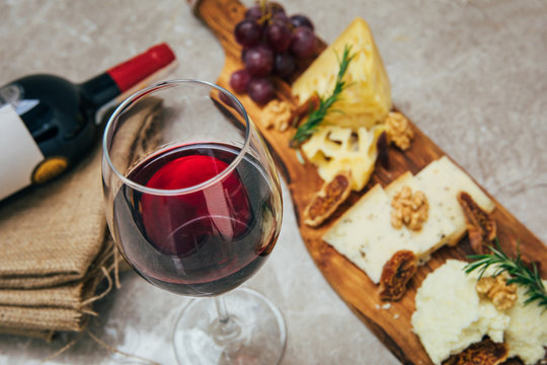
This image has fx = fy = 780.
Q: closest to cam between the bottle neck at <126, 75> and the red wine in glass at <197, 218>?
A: The red wine in glass.
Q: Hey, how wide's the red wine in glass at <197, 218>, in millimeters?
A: 87 mm.
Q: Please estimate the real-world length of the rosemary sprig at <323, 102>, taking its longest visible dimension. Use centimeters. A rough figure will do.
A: 9 cm.
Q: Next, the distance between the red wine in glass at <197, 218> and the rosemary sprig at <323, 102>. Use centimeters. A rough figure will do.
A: 23 cm.
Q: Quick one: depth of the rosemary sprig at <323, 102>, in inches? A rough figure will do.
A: 25 in.
